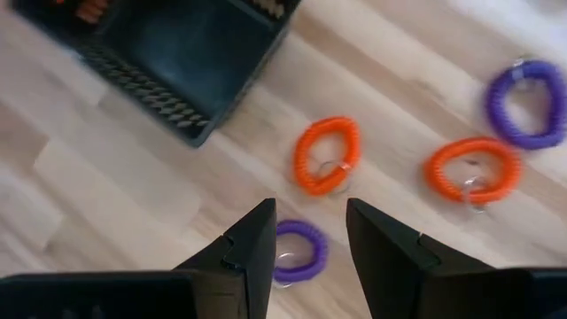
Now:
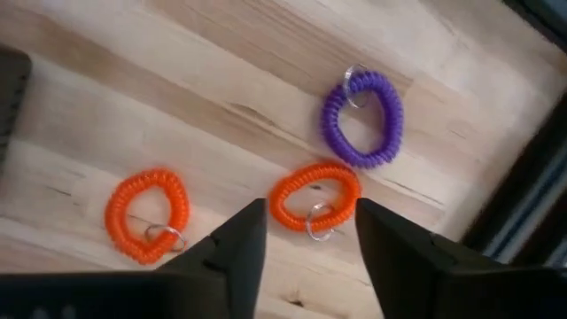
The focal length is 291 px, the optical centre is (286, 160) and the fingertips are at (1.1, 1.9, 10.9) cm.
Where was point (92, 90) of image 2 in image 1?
[312, 55]
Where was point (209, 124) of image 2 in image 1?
[388, 90]
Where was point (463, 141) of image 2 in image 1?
out of view
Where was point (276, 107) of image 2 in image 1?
[446, 86]
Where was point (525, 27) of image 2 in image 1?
out of view
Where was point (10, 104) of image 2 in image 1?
[264, 59]
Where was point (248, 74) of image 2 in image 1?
[426, 57]
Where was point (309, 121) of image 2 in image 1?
[474, 101]
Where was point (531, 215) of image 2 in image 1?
out of view
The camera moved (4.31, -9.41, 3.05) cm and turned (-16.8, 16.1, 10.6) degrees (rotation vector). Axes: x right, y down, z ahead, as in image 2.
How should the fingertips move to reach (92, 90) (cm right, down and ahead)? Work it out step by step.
Same point in image 1: (312, 55)
Lens distortion: small
Corrected for the turn = (312, 55) rotated by (16.8, -16.1, -10.6) degrees = (193, -57)
Shift in y = -57 - 90 = -147 px
Pixels from centre = -57 - 160 = -217 px
Depth = (focal length * move down - pixels from centre * move ahead) / shift = (291 * (-9.41) - (-217) * 3.05) / (-147) = (-2738.31 - (-661.85)) / (-147) = -2076.46 / (-147) = 14.1 cm
Right of the camera: about -9.6 cm
Down from the camera: about -3.4 cm
From the fingertips = (right, down, depth) - fingertips = (-9.6, -3.4, 14.1) - (1.1, 1.9, 10.9) = (-10.7, -5.3, 3.2) cm
Between the fingers? no
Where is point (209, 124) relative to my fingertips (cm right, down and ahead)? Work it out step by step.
Same point in image 1: (388, 90)
Lens distortion: small
Corrected for the turn = (388, 90) rotated by (16.8, -16.1, -10.6) degrees = (286, -16)
Shift in y = -16 - 124 = -140 px
Pixels from centre = -16 - 160 = -176 px
Depth = (focal length * move down - pixels from centre * move ahead) / shift = (291 * (-9.41) - (-176) * 3.05) / (-140) = (-2738.31 - (-536.8)) / (-140) = -2201.51 / (-140) = 15.7 cm
Right of the camera = (x - centre x) * depth / focal length = (209 - 286) * 15.7 / 291 = -4.2 cm
Down from the camera = (y - centre y) * depth / focal length = (124 - 160) * 15.7 / 291 = -1.9 cm
From the fingertips = (right, down, depth) - fingertips = (-4.2, -1.9, 15.7) - (1.1, 1.9, 10.9) = (-5.3, -3.8, 4.8) cm
Between the fingers? no
